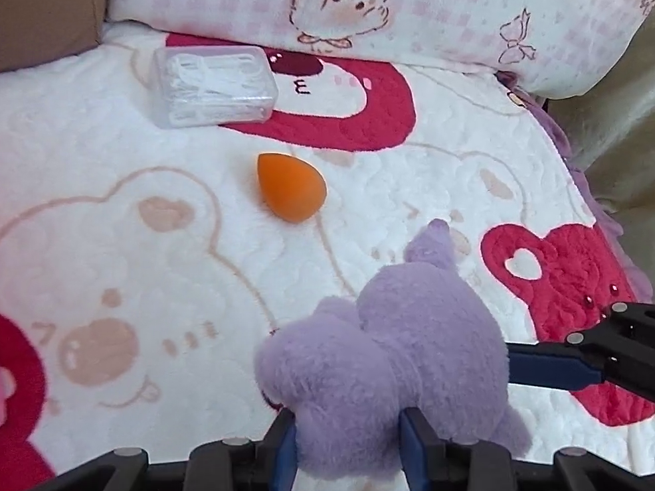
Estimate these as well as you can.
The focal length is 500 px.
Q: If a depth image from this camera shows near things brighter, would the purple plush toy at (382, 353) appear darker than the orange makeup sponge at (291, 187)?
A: no
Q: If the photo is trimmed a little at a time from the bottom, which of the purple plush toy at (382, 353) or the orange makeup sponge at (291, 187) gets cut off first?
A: the purple plush toy
